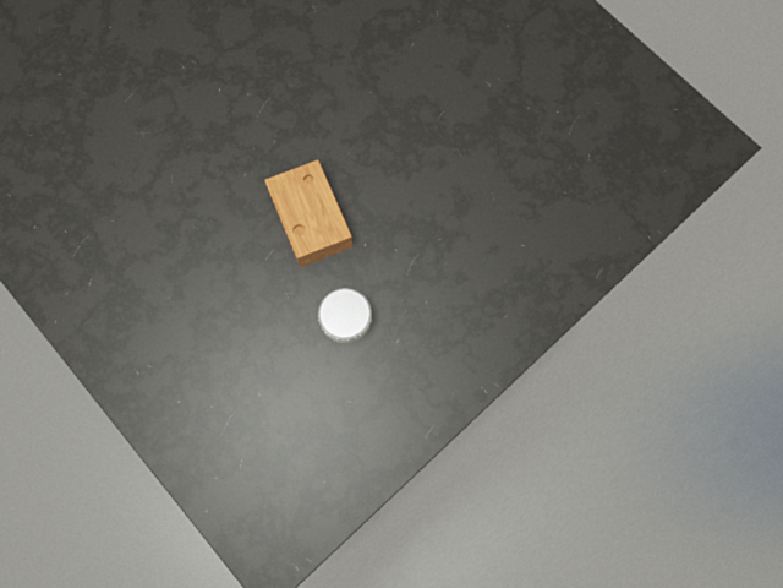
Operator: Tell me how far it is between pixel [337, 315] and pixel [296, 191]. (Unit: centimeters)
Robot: 21.7 cm
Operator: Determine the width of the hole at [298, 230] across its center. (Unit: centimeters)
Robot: 2.0 cm
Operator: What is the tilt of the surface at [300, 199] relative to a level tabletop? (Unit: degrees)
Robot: 0°
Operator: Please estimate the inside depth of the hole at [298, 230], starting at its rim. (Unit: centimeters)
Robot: 0.8 cm
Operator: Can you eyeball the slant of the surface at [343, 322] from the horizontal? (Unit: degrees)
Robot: 0°
